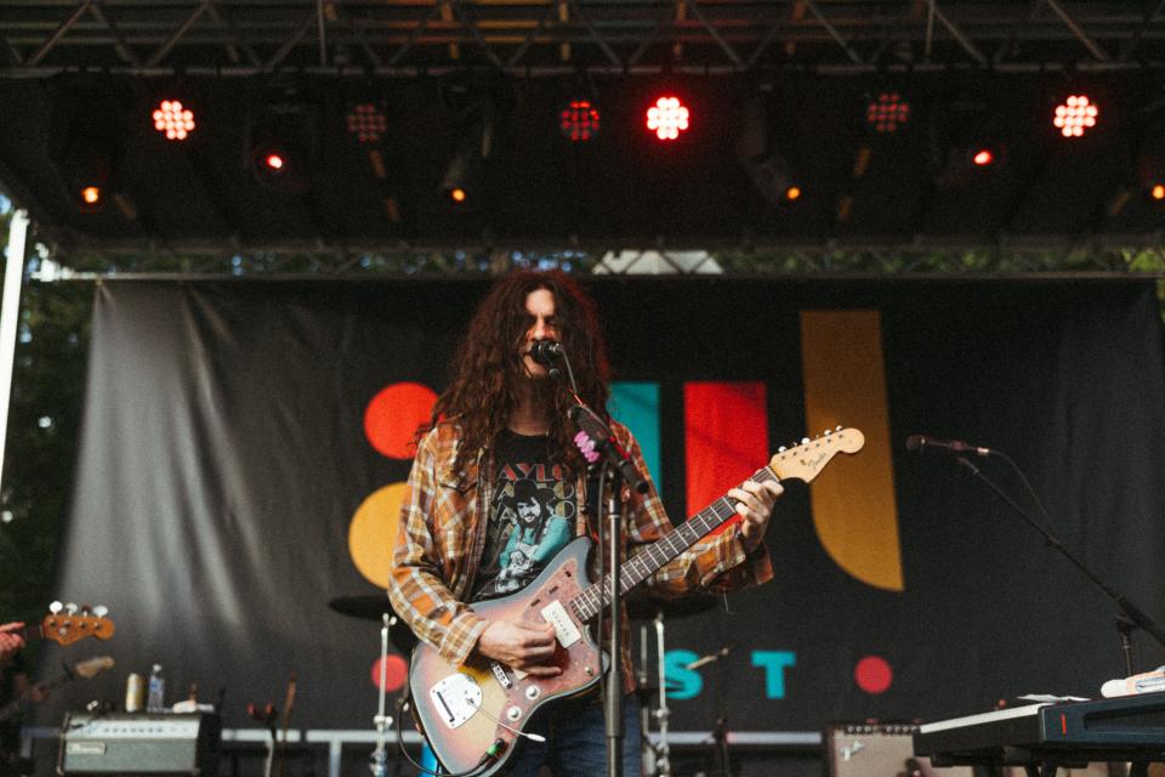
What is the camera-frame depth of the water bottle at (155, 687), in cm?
740.6
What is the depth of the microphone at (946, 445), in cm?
513.3
